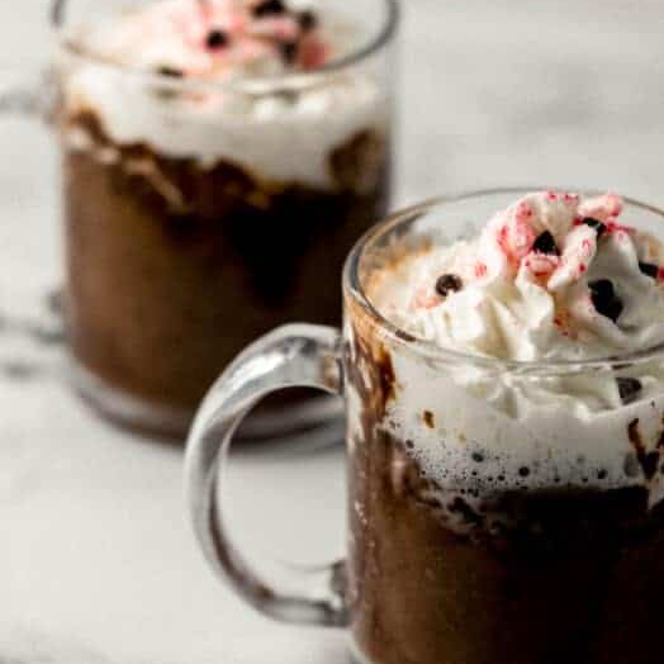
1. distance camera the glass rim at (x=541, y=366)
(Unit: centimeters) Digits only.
66.4
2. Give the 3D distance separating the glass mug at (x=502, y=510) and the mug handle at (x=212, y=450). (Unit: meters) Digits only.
0.081
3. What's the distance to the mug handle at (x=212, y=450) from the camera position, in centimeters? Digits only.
72.8
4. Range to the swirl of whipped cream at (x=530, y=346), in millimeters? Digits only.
674
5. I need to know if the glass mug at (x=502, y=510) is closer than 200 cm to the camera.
yep
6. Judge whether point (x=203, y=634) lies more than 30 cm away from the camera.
yep
